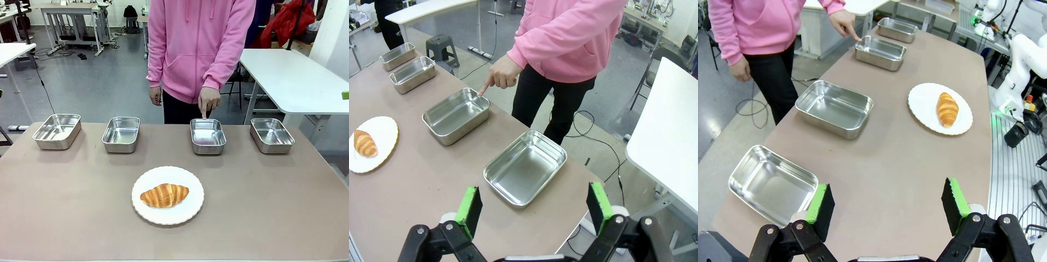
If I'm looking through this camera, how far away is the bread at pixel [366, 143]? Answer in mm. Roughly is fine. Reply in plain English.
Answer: Measured from the camera, the bread at pixel [366, 143] is 458 mm away.
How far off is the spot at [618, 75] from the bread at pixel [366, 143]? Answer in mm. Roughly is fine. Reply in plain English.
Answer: A string stretched from the bread at pixel [366, 143] to the spot at [618, 75] would measure 2861 mm.
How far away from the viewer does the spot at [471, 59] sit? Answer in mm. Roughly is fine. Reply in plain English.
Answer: The spot at [471, 59] lies at roughly 2464 mm from the camera.
